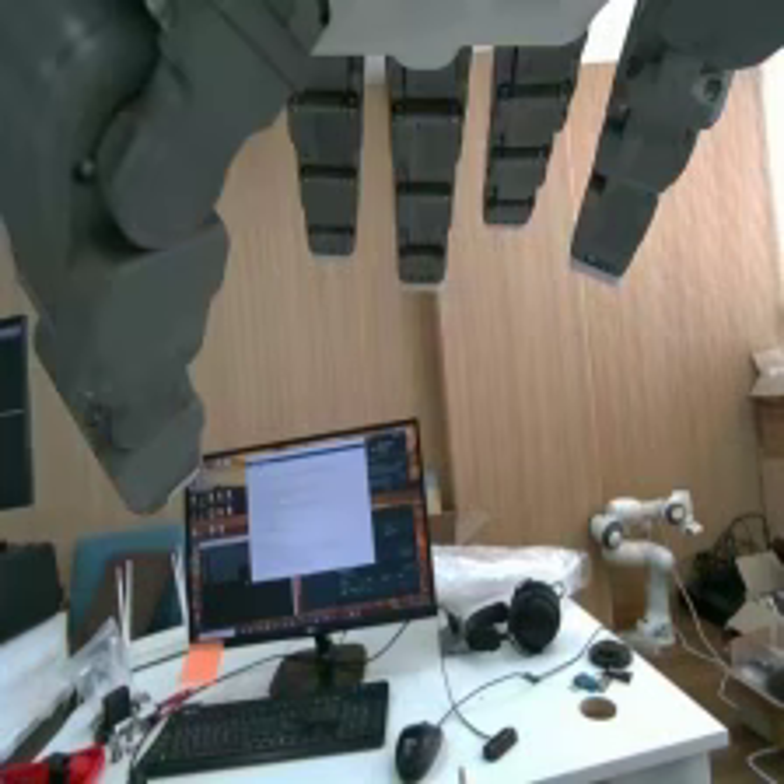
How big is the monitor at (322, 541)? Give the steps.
True size ≈ 53.1 cm
Edges: (186, 555), (426, 531)
Size in pixels = √((426 − 186)² + (555 − 531)²) = 241 px
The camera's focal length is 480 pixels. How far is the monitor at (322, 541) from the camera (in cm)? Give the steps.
Depth = focal length × true size ÷ size in pixels = 480 × 53.1 ÷ 241 = 105.8 cm
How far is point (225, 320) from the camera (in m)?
2.58
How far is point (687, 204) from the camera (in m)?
2.76
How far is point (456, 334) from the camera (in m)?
2.52
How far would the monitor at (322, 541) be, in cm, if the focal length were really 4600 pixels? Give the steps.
Depth = focal length × true size ÷ size in pixels = 4600 × 53.1 ÷ 241 = 1013.5 cm
